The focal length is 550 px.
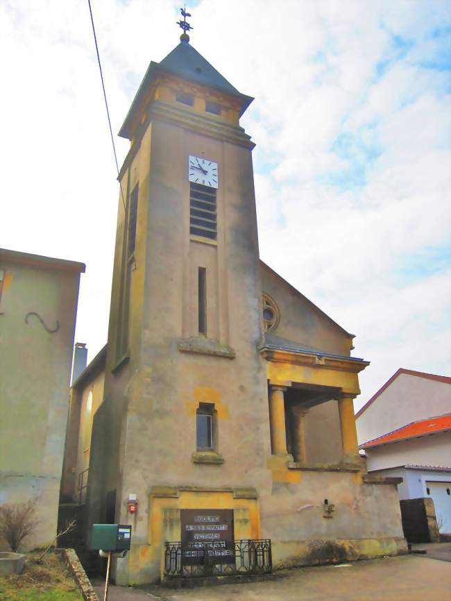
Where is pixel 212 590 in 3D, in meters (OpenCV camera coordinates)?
(-0.31, 6.95, 13.24)

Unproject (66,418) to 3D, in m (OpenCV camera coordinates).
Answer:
(-4.64, 3.45, 16.12)

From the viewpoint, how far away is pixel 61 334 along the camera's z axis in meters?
16.9

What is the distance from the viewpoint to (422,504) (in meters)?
20.4

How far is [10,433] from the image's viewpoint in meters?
15.4

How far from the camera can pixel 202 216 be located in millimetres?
20656

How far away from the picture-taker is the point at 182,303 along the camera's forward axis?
61.1 ft

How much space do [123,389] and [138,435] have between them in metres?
2.36

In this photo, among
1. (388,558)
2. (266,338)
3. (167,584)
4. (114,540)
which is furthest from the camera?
(266,338)

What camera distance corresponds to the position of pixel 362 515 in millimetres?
17797

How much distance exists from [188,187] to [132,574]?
13048mm

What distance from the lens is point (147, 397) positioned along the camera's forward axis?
16484 mm

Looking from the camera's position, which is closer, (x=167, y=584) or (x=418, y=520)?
(x=167, y=584)

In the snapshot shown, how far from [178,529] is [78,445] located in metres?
12.5

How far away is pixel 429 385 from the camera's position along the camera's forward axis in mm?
33906

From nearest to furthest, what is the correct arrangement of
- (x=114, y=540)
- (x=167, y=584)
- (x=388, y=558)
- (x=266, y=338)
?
(x=114, y=540), (x=167, y=584), (x=388, y=558), (x=266, y=338)

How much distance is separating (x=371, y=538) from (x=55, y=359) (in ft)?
37.2

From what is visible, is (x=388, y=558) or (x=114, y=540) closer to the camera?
(x=114, y=540)

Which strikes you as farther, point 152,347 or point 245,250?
point 245,250

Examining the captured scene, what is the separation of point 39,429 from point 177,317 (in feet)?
17.8

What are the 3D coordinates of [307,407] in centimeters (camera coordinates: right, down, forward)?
(329, 426, 2211)

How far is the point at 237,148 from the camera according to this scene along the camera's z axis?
22750 millimetres

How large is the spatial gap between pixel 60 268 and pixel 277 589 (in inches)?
439
